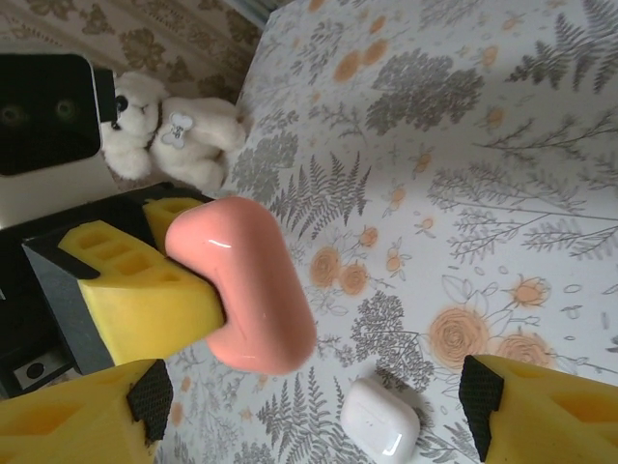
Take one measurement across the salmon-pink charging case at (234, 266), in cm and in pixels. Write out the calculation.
Real size ≈ 5.7 cm
Edges: (206, 204), (282, 373)
Size in the image = √((282 - 206)² + (373 - 204)²) = 185 px
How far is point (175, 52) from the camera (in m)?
0.64
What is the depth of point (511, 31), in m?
0.29
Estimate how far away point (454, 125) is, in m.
0.30
